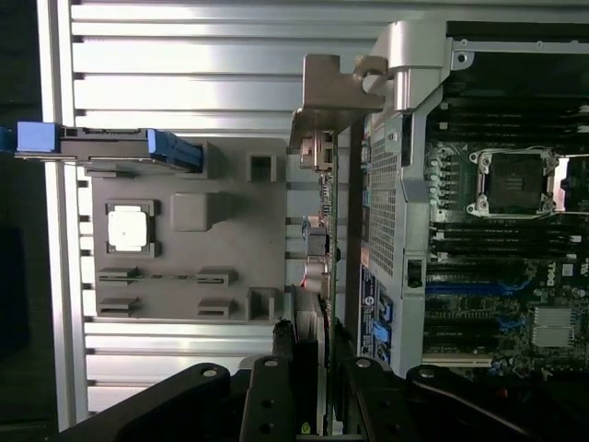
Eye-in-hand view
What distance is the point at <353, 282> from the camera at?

It's about 0.407 m away.

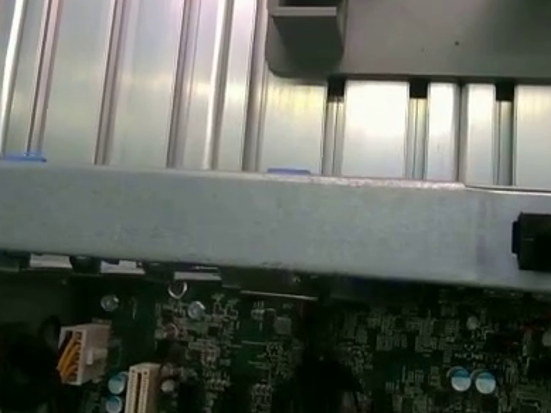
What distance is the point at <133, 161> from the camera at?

It's about 0.291 m away.

